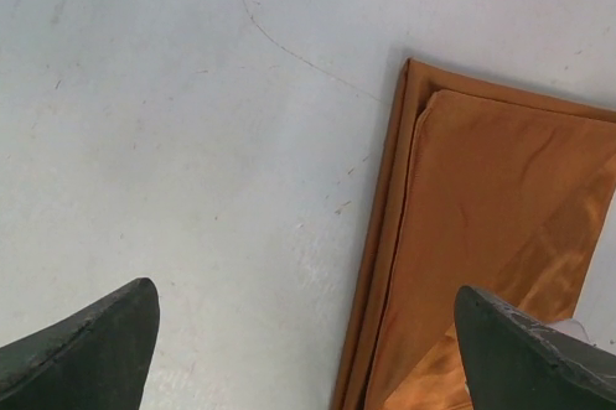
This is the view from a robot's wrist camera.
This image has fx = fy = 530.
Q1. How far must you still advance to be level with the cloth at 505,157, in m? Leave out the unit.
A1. 0.176

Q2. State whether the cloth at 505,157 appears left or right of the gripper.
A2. right

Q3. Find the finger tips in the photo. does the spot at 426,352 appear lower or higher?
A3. lower

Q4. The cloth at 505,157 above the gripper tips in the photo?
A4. yes

